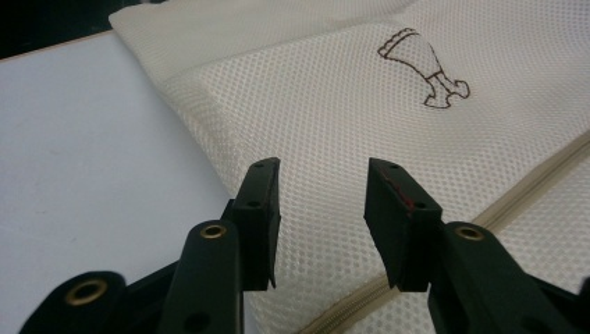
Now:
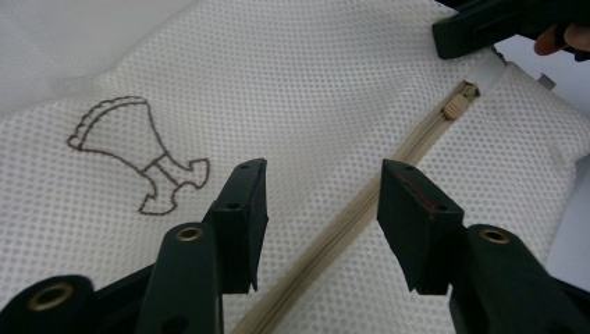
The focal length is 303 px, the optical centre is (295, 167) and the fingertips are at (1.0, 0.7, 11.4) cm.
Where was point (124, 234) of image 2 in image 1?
[414, 114]
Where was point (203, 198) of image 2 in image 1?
[469, 105]
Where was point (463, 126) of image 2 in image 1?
out of view
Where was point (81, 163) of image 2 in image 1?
[386, 66]
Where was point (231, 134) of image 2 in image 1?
[486, 66]
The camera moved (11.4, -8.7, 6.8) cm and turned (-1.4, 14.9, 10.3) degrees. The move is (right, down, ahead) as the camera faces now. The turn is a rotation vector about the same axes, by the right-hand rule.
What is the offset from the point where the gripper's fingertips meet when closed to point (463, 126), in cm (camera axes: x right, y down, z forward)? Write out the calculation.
Match in image 1: out of view, so can't triangulate
Depth ~ 18.0 cm
Right of the camera = (x - centre x) * depth / focal length = (463 - 295) * 18.0 / 303 = 10.0 cm
Down from the camera = (y - centre y) * depth / focal length = (126 - 167) * 18.0 / 303 = -2.4 cm
Offset = (right, down, depth) - fingertips = (10.0, -2.4, 18.0) - (1.0, 0.7, 11.4) = (9.0, -3.1, 6.6) cm
Between the fingers? no
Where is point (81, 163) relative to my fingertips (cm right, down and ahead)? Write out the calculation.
Match in image 1: (386, 66)
Lens distortion: small
Without the rotation = (386, 66) rotated by (1.4, -14.9, -10.3) degrees = (286, 54)
Shift in x = 286 - 81 = 205 px
Pixels from centre = 286 - 295 = -9 px
Depth = (focal length * move right - pixels from centre * move ahead) / shift = (303 * 11.4 - (-9) * 6.8) / 205 = (3454.2 - (-61.2)) / 205 = 3515.4 / 205 = 17.1 cm
Right of the camera = (x - centre x) * depth / focal length = (81 - 295) * 17.1 / 303 = -12.1 cm
Down from the camera = (y - centre y) * depth / focal length = (163 - 167) * 17.1 / 303 = -0.2 cm
Offset = (right, down, depth) - fingertips = (-12.1, -0.2, 17.1) - (1.0, 0.7, 11.4) = (-13.1, -0.9, 5.7) cm
Between the fingers? no
